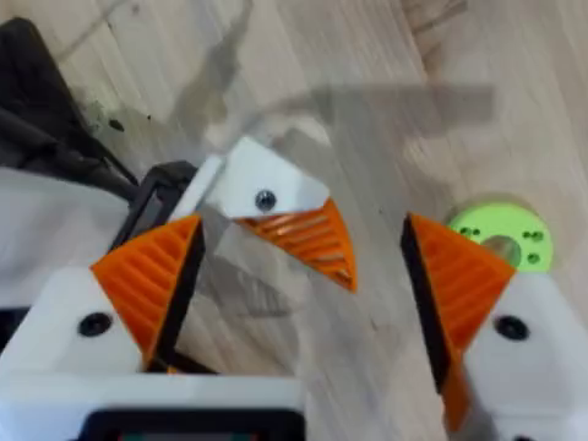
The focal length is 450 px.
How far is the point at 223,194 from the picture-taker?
222mm

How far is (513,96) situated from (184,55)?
0.908ft

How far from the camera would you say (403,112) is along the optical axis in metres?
0.376

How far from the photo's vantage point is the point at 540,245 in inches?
14.68

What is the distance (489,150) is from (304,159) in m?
0.156

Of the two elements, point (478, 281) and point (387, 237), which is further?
point (387, 237)

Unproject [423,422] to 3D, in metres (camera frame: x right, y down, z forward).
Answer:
(0.128, 0.200, 0.447)

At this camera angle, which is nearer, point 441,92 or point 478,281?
point 478,281

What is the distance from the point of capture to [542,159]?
0.375 metres

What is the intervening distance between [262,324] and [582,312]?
292mm

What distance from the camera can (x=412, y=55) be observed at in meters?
0.364

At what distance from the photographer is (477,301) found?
120 mm

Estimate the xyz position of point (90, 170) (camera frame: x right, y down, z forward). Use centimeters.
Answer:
(-10.3, -2.5, 22.5)

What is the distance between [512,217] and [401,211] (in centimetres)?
8.9

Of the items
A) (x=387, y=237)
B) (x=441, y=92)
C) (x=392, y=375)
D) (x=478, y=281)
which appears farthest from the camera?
(x=392, y=375)

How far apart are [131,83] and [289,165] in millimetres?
243

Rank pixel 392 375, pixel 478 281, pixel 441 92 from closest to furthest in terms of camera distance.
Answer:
pixel 478 281
pixel 441 92
pixel 392 375

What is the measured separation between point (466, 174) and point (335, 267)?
20.4cm

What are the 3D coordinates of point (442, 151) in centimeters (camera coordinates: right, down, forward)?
(12.6, -5.9, 38.1)

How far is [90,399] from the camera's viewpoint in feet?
0.377

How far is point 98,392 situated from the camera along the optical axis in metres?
0.117

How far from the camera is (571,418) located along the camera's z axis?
0.089 metres

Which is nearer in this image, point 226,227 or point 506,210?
point 506,210
